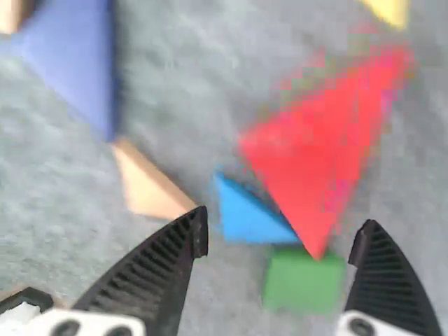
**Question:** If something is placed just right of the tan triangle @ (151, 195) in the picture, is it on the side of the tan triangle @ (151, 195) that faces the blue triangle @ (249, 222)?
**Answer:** yes

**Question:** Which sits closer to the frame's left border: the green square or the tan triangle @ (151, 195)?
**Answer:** the tan triangle

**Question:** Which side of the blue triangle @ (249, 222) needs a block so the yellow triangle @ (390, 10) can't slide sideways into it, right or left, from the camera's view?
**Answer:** right

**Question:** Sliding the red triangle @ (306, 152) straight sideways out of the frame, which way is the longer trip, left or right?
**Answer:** left

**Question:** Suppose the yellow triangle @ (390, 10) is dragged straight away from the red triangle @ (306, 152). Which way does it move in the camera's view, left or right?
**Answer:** right

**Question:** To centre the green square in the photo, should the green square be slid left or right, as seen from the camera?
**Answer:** left

